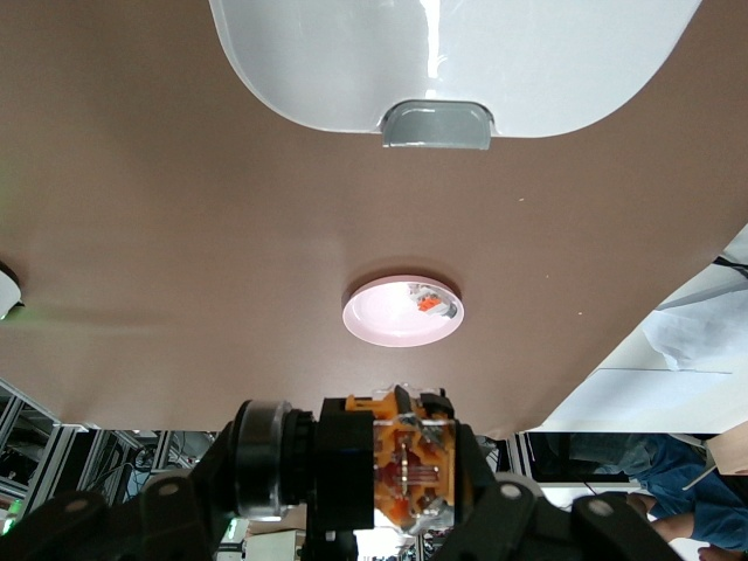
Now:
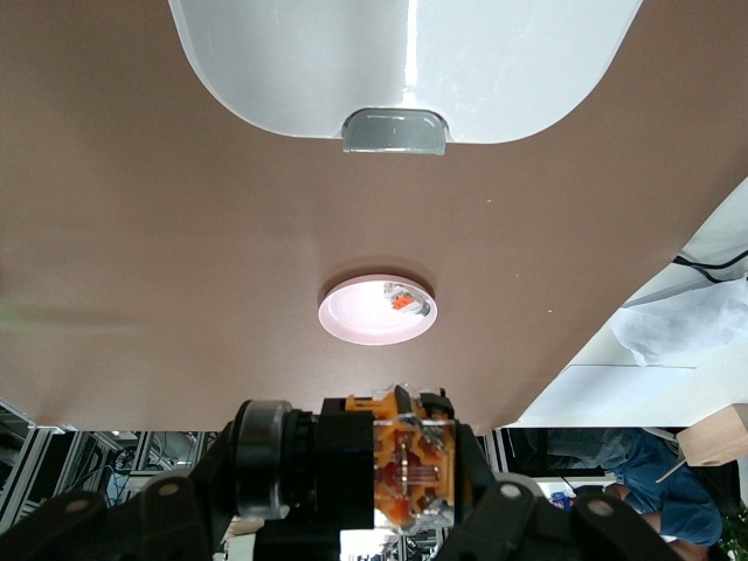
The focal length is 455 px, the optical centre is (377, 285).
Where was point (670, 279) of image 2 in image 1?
[709, 281]
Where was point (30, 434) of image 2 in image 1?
[55, 431]
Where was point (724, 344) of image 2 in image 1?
out of view
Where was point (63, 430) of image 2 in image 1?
[87, 428]
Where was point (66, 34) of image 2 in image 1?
[95, 31]
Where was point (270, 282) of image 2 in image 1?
[294, 282]
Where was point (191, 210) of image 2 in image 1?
[216, 210]
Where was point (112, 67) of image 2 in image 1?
[141, 64]
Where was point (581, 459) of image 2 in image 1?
[603, 464]
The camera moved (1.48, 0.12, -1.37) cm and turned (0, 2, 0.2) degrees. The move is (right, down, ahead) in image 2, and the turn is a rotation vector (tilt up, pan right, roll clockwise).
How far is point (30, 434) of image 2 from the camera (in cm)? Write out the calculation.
Match in image 1: (55, 431)
Lens distortion: small
Without the rotation = (55, 431) rotated by (0, -2, -0.2) degrees = (31, 436)
Shift in y = 436 − 434 = 2 px, too small to triangulate
Depth by eye ≈ 117.3 cm
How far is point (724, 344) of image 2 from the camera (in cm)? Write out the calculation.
Match in image 1: out of view, so can't triangulate
Depth by eye ≈ 86.9 cm
